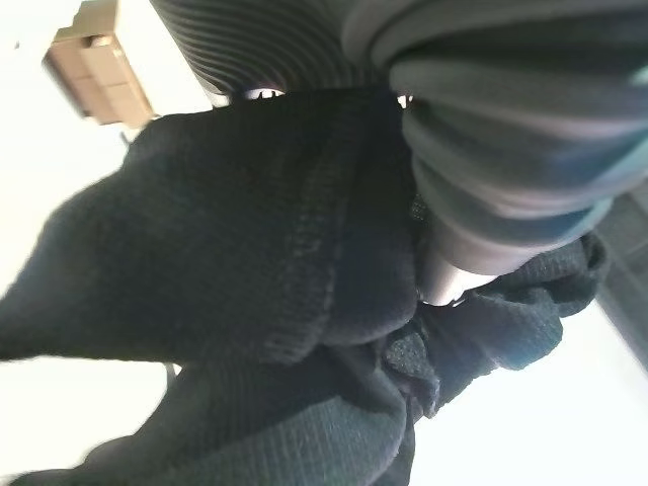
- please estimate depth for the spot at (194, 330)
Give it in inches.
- About 2.5 inches.
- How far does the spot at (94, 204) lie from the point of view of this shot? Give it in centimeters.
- About 6.8 centimeters.
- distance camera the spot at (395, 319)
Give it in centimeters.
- About 7.5 centimeters.
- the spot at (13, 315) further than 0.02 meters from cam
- Yep.
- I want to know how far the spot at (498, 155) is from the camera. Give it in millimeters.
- About 50 millimeters.
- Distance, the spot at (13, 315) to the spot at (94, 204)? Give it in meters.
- About 0.026 meters.
